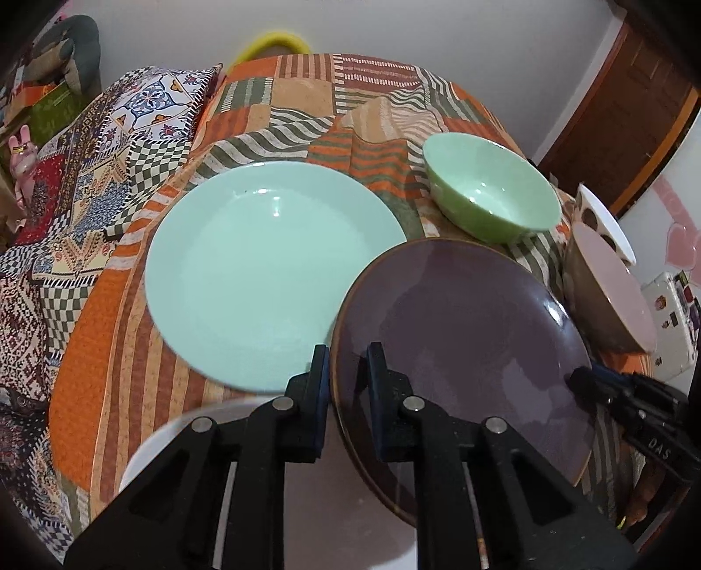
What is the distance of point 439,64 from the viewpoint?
41.08 inches

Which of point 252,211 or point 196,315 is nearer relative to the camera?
point 196,315

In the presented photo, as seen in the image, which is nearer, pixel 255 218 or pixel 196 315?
pixel 196 315

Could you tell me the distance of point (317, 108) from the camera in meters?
0.40

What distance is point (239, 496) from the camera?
0.138 feet

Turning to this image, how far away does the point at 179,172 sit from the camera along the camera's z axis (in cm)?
21.6

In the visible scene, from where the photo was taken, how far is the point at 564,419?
0.12 m

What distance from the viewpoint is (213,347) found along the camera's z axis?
13.1cm

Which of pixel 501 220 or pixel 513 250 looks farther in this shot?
pixel 513 250

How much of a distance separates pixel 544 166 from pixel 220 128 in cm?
242.4

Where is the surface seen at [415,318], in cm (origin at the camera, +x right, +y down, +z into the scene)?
(3.5, 1.9, 14.6)

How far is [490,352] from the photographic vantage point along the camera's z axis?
0.484 ft

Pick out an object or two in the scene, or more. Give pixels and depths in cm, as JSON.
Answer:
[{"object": "purple plate", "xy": [460, 333], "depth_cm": 15.0}, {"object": "mint plate", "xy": [262, 272], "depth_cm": 17.3}]

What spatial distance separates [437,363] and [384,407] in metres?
0.07

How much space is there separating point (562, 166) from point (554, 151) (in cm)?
14.9

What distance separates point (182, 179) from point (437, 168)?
246mm

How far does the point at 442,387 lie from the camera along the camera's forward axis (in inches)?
5.06

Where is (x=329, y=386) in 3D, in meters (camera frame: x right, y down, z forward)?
(-0.009, 0.043, 0.105)
